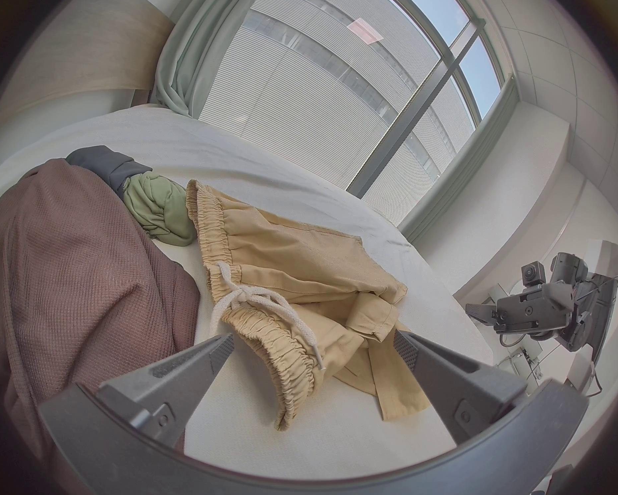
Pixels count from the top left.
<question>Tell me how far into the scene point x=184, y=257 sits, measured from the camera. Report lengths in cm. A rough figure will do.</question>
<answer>The distance from the camera to point x=184, y=257 is 18 cm.</answer>
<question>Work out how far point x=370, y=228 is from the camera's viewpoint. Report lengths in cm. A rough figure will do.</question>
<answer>Point x=370, y=228 has a depth from the camera of 79 cm.</answer>
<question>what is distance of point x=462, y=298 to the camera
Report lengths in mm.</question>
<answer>Looking through the camera, point x=462, y=298 is about 1656 mm away.</answer>
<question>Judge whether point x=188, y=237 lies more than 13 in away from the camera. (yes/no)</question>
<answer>no</answer>
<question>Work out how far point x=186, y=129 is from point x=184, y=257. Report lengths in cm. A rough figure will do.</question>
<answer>The estimated distance from point x=184, y=257 to point x=186, y=129 is 67 cm.</answer>
